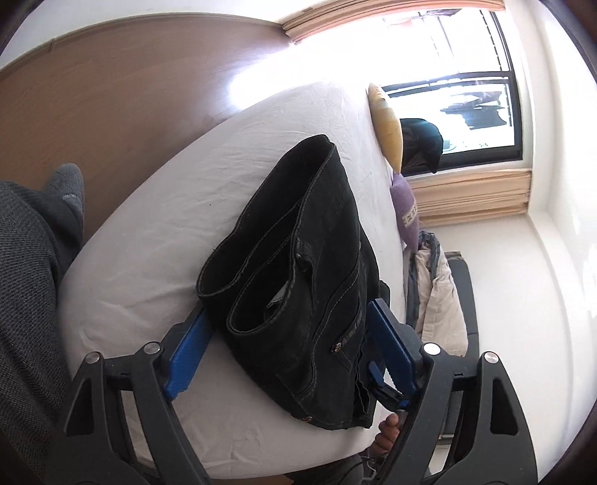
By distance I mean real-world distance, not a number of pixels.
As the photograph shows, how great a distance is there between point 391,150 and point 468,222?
8.007 feet

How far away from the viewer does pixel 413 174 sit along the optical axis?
2.416 meters

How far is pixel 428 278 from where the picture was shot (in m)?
1.193

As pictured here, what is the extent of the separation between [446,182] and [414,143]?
2.476 ft

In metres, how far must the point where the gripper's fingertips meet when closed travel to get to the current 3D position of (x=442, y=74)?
2.823

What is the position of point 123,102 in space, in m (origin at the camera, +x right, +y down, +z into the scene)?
(-0.566, -0.459, 0.496)

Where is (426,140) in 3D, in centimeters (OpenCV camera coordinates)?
(131.1, -97.7, 181.2)

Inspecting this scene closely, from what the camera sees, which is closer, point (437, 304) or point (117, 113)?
point (117, 113)

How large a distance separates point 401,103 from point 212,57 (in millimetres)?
2168

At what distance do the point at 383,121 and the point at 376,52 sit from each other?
6.410 feet

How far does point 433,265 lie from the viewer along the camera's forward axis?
1220mm

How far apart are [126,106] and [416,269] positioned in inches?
64.25

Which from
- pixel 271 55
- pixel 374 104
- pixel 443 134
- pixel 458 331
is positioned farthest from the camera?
pixel 443 134

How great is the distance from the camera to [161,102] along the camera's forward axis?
24.61 inches

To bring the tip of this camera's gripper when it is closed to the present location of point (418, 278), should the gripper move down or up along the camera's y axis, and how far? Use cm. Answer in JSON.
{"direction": "down", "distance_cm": 19.9}

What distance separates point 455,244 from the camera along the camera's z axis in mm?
2408

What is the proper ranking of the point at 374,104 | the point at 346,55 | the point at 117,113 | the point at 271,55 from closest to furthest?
1. the point at 117,113
2. the point at 374,104
3. the point at 271,55
4. the point at 346,55

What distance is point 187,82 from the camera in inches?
28.25

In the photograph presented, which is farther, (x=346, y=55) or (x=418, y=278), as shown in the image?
(x=346, y=55)

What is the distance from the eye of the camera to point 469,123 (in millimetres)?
2123

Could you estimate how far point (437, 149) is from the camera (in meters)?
1.859

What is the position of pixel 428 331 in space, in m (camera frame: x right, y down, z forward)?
(0.765, 0.517, 1.043)

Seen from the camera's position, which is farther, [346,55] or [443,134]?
[443,134]

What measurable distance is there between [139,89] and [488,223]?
11.955 feet

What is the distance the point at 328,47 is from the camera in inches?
74.15

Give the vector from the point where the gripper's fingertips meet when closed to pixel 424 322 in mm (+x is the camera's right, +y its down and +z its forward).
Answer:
(761, 444, 973)

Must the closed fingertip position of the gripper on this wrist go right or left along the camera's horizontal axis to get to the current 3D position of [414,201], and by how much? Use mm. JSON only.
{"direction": "right", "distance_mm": 691}
